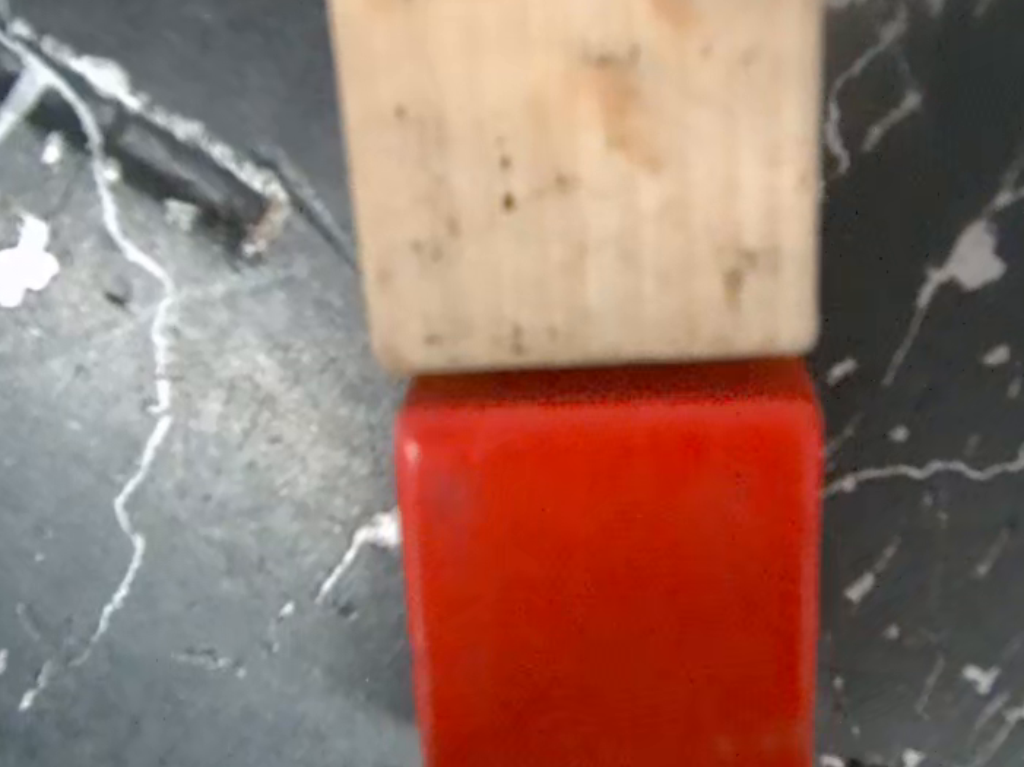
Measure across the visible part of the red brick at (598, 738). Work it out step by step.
Physical size ≈ 2.9 cm
Edges: (423, 748), (811, 728)
Apparent size = √((811 - 423)² + (748 - 728)²) = 389 px
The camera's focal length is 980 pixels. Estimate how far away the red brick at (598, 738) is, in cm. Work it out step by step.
Distance from the camera = focal length · physical size / apparent size = 980 · 2.9 / 389 = 7.3 cm
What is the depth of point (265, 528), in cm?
10.1
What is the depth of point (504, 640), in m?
0.072
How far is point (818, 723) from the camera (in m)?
0.109
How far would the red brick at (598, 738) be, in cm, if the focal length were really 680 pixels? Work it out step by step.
Distance from the camera = focal length · physical size / apparent size = 680 · 2.9 / 389 = 5.1 cm
